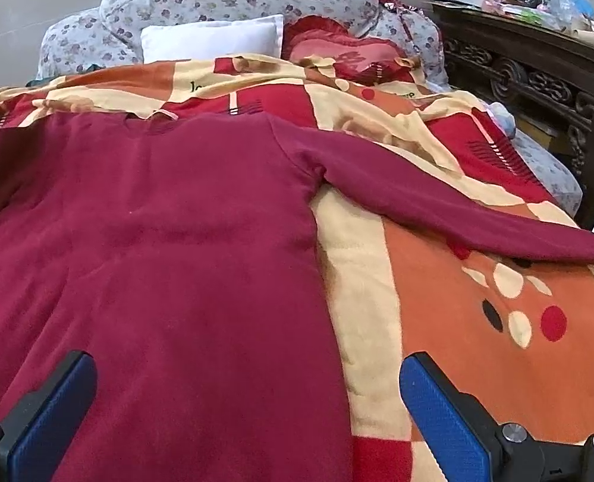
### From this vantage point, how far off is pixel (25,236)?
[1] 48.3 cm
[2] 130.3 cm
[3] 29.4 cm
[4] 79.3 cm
3

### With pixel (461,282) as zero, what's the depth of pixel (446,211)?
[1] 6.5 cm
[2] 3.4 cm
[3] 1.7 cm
1

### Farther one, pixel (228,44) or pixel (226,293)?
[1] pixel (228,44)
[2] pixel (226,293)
1

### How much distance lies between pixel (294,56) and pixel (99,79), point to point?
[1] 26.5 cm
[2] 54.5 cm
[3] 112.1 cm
2

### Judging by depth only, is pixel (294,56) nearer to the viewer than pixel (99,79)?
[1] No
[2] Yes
1

